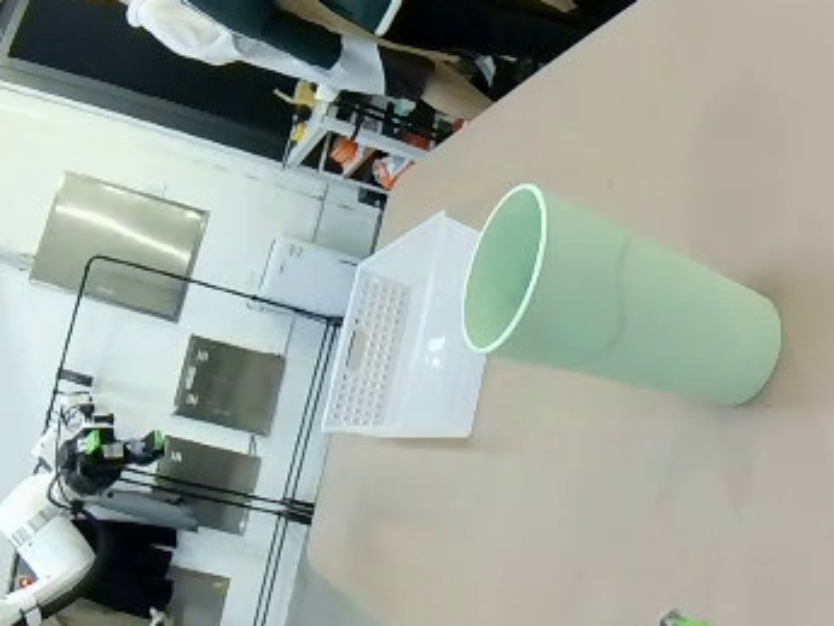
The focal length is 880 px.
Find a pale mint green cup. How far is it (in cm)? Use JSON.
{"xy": [576, 293], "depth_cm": 39.4}
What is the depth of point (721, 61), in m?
0.557
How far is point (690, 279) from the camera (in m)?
0.423
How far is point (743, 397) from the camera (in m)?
0.458
